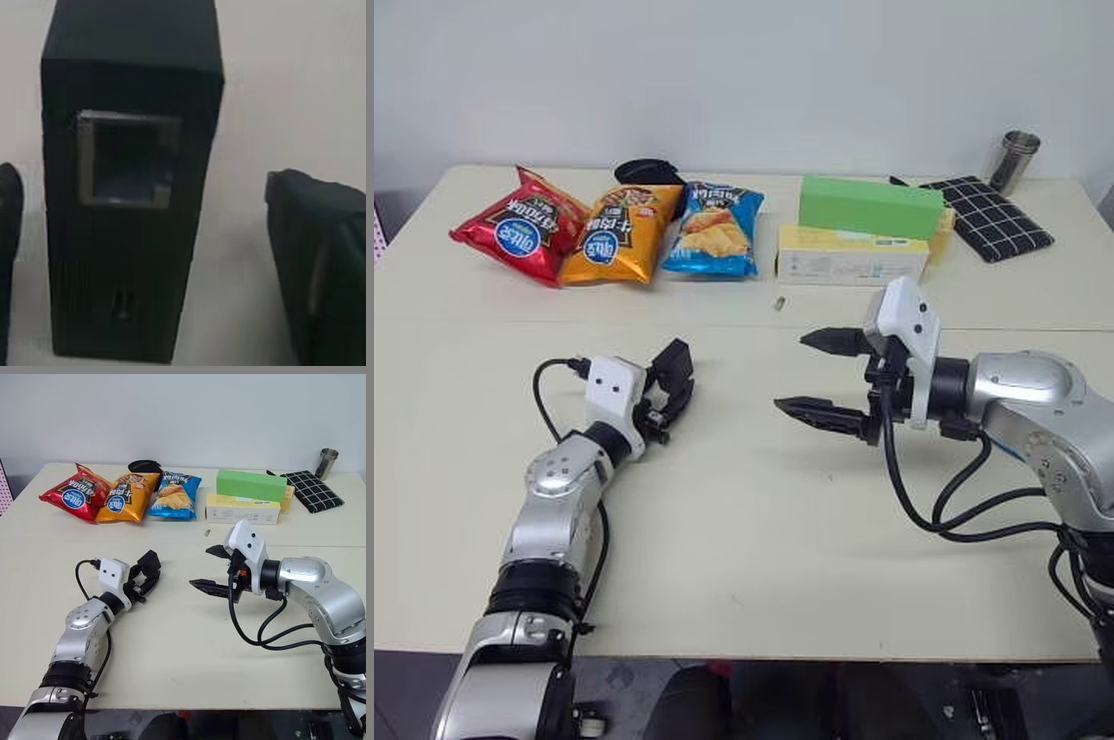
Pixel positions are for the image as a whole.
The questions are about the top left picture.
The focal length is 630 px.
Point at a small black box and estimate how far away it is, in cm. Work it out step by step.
Position in the image: (132, 119)
Edge pixels: (43, 126), (213, 137)
Size in the image = sqrt((213 - 43)^2 + (137 - 126)^2) = 170 px
Real size ≈ 2.0 cm
Distance from the camera = focal length * real size / size in the image = 630 * 2.0 / 170 = 7.4 cm
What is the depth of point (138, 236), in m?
0.083
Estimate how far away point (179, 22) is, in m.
0.075
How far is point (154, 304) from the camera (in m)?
0.096
